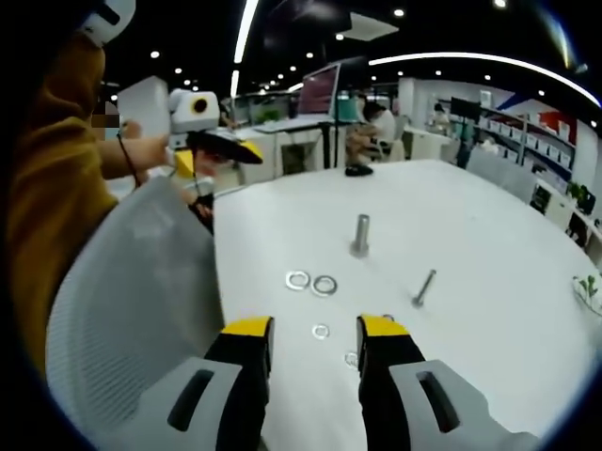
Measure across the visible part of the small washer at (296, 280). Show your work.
Actual span ≈ 3.4 cm
Endpoints: (285, 280), (309, 280)
Span in pixels = 309 − 285 = 24 px
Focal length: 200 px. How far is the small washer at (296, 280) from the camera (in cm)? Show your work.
Distance from the camera = focal length × actual span ÷ span in pixels = 200 × 3.4 ÷ 24 = 28.3 cm
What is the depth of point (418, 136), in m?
2.45
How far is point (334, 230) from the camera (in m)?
0.37
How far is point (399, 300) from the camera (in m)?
0.23
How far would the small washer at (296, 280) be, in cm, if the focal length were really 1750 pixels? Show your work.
Distance from the camera = focal length × actual span ÷ span in pixels = 1750 × 3.4 ÷ 24 = 247.9 cm
